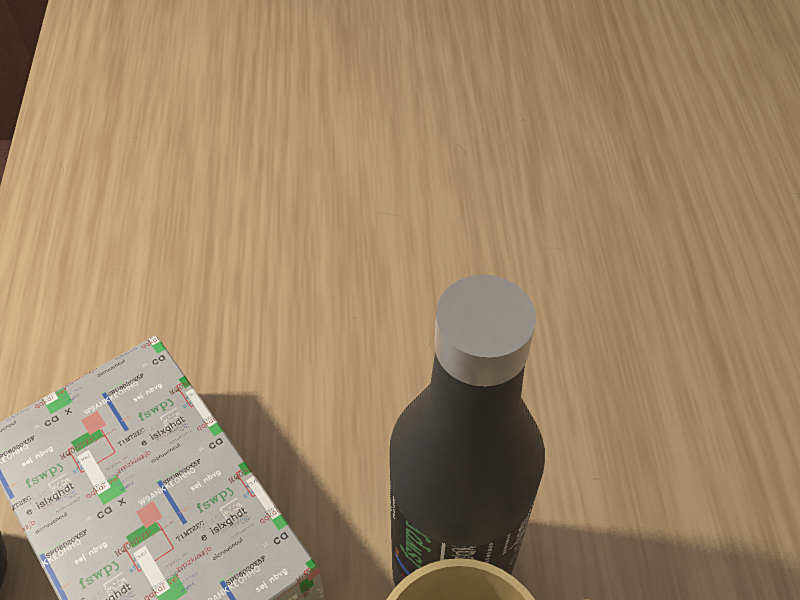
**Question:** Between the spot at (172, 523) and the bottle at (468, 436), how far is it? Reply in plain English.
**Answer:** Straight-line distance, the bottle at (468, 436) to the spot at (172, 523): 17.3 cm.

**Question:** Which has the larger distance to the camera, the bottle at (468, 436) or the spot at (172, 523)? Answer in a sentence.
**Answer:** Of the bottle at (468, 436) and the spot at (172, 523), the more remote from the camera is the spot at (172, 523).

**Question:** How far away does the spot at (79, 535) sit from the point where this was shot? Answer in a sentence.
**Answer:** The camera sees the spot at (79, 535) at a depth of 40.2 cm.

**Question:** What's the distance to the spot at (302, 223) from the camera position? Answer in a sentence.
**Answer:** From where the picture was taken, the spot at (302, 223) is about 58.9 cm away.

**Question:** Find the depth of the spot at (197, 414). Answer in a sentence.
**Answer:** From the lens, the spot at (197, 414) is about 43.7 cm away.

